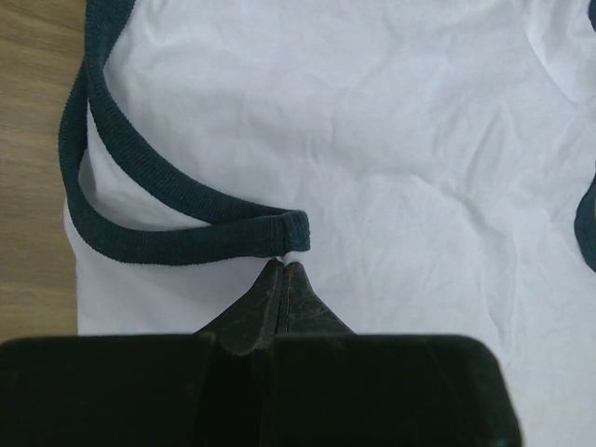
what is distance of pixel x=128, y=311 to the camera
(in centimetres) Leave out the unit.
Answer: 16.0
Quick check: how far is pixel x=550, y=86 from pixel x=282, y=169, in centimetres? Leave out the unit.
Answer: 18.2
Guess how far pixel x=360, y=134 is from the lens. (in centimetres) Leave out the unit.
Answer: 18.8
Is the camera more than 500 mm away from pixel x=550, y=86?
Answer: No.
